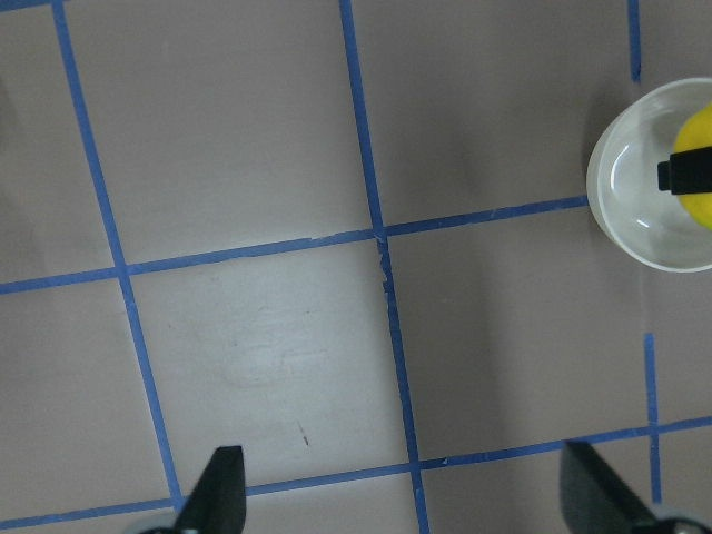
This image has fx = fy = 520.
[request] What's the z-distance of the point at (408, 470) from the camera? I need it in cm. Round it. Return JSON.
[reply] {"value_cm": 52}
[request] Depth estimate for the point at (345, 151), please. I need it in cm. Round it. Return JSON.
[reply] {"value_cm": 46}
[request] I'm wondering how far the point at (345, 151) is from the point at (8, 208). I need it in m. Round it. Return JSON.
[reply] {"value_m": 0.31}
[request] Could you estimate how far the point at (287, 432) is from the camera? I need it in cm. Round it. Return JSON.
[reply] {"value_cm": 51}
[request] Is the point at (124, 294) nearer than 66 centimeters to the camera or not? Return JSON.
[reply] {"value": true}
